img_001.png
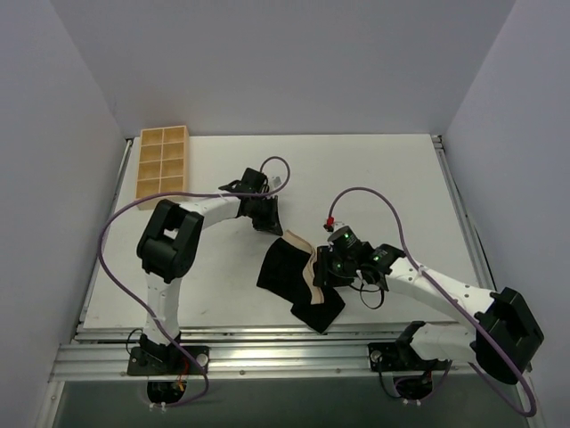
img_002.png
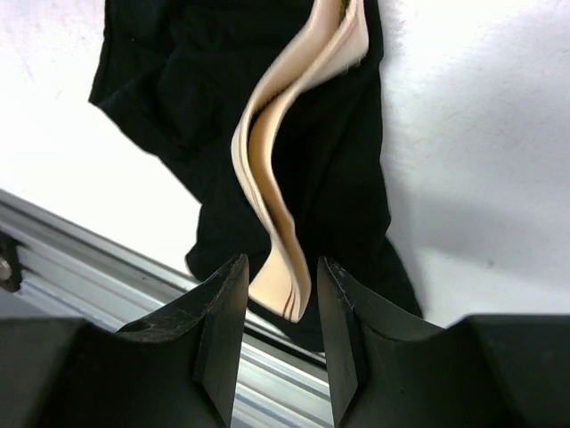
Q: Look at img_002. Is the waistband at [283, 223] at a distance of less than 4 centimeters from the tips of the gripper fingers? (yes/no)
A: yes
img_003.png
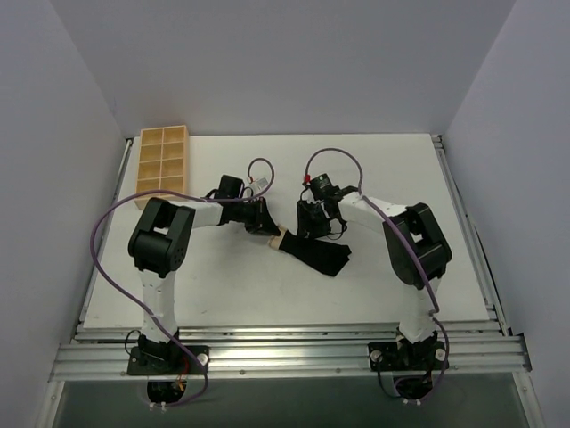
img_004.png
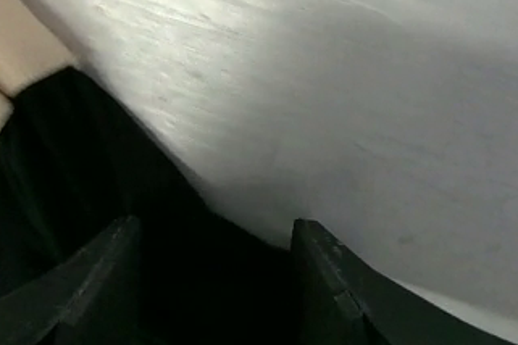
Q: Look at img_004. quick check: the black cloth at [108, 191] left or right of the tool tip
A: left
